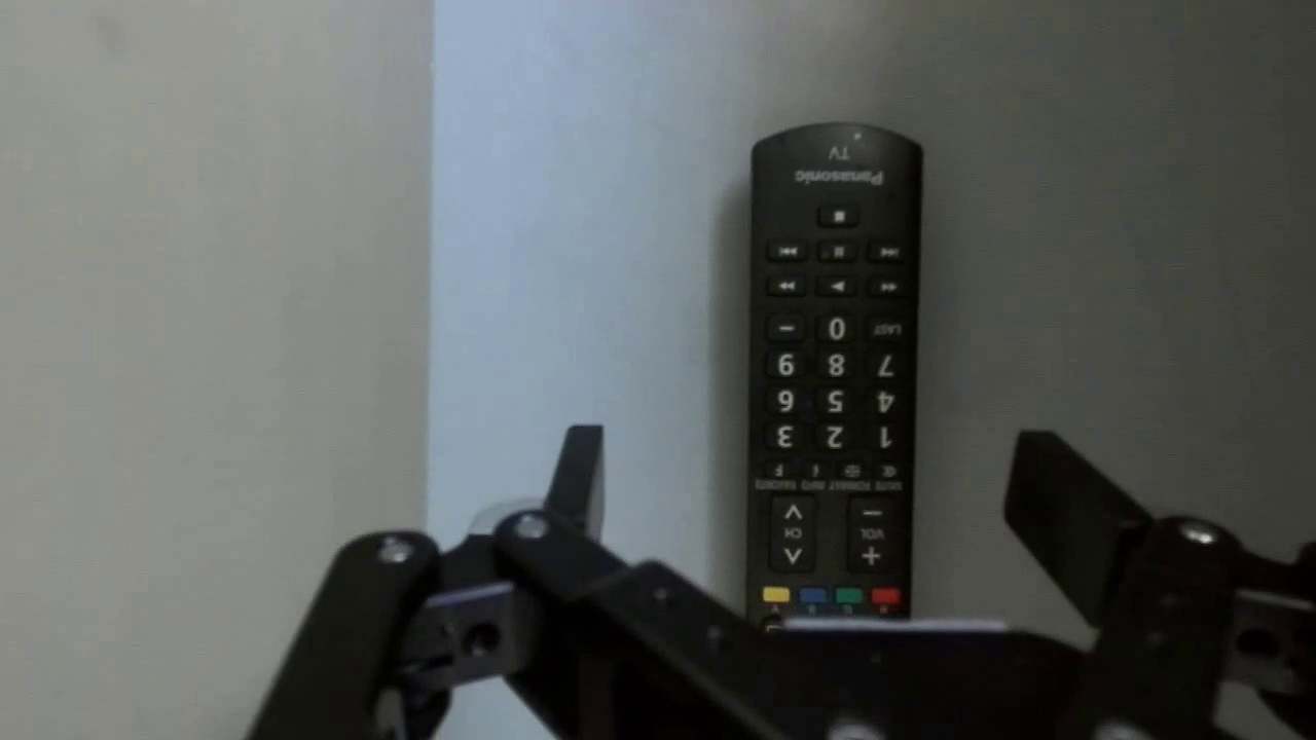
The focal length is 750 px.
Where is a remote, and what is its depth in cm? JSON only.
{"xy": [838, 171], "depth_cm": 22.5}
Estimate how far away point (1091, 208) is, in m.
0.241
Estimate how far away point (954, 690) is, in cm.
8.5
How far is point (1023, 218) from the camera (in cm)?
24.2
